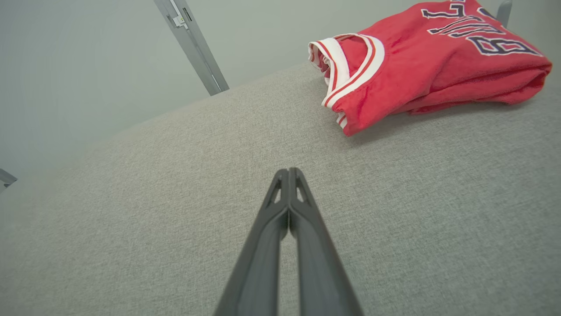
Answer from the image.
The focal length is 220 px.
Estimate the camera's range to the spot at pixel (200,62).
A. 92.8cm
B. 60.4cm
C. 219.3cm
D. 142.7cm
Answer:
B
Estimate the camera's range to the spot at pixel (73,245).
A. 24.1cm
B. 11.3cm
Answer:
A
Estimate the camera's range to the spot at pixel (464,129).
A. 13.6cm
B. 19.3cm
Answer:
B
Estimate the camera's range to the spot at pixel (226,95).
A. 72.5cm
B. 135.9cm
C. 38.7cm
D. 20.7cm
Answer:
C
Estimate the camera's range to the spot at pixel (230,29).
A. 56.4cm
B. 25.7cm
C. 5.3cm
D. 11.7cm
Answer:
A
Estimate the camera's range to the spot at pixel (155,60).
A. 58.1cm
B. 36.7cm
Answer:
A
